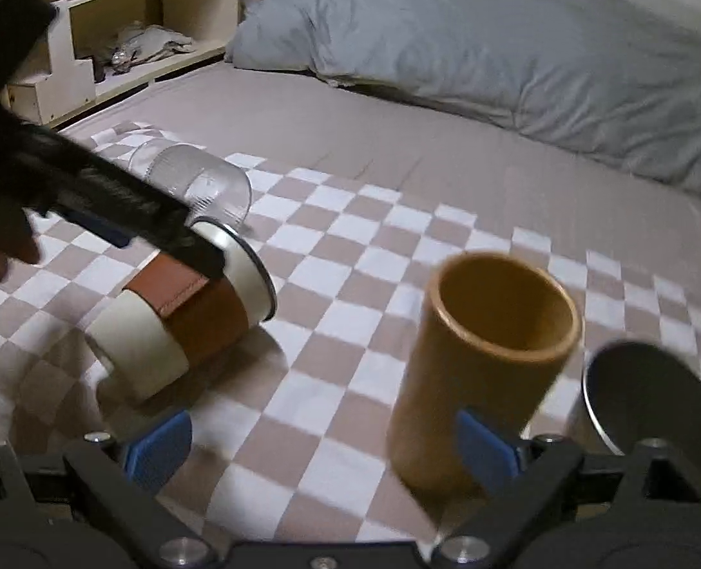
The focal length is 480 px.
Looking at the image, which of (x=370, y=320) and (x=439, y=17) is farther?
(x=439, y=17)

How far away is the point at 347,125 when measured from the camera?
83.0cm

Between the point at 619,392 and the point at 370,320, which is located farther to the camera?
the point at 370,320

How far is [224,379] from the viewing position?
29.3 centimetres

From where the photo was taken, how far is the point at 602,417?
0.679 feet

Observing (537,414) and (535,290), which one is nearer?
(535,290)

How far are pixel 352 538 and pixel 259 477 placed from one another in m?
0.060

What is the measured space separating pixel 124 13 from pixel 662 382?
1294 mm

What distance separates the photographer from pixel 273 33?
0.953 m

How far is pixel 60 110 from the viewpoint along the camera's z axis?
0.663 metres

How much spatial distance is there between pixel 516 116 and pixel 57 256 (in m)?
0.867

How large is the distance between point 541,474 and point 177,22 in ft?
4.463

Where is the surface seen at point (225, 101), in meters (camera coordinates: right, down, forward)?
(-0.232, -0.346, 0.836)

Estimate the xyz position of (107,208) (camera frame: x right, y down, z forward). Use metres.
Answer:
(-0.101, -0.032, 0.181)

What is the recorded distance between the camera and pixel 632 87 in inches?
33.05

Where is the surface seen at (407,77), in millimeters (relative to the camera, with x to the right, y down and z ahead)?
(121, -428, 925)

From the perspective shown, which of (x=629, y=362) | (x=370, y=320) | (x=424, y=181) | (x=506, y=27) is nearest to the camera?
(x=629, y=362)

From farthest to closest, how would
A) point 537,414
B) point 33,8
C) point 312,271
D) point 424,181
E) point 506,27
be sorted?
point 506,27
point 424,181
point 312,271
point 537,414
point 33,8

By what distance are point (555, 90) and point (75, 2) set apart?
3.005 feet

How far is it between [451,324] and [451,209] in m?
0.317

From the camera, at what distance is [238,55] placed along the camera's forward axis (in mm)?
989

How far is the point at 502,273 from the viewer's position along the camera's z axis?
219mm

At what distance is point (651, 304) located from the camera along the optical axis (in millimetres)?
391
